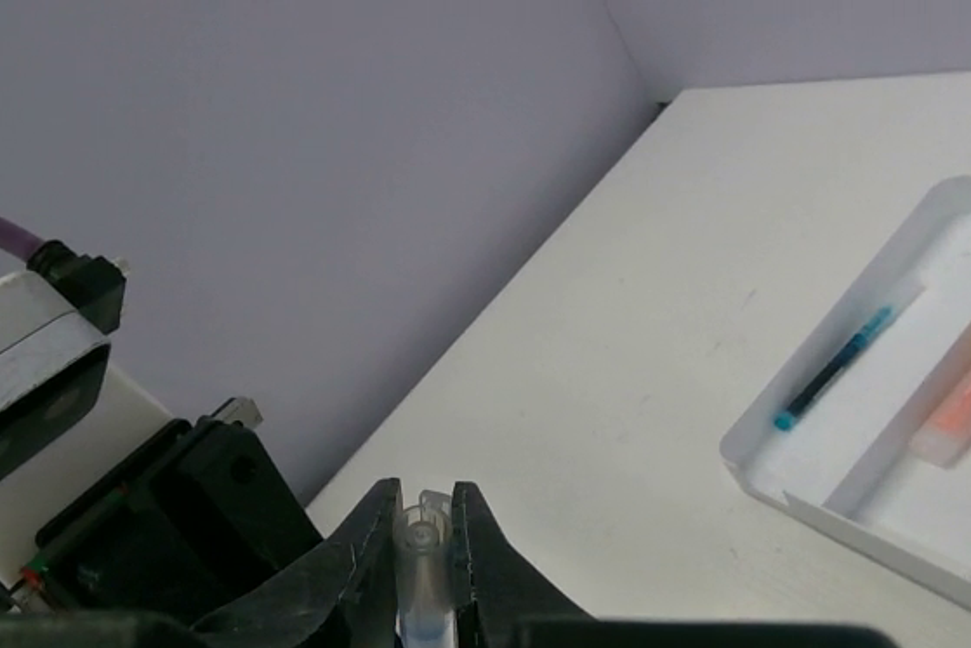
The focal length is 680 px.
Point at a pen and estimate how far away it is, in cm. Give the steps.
Location: (886, 313)
Edges: (778, 429), (912, 286)
Apparent size = √((912 − 778)² + (429 − 286)²) = 196 px
True size ≈ 13.4 cm
Depth = focal length × true size ÷ apparent size = 680 × 13.4 ÷ 196 = 46.5 cm
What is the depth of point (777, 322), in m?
0.509
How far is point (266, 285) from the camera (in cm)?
71.1
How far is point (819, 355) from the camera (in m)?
0.460
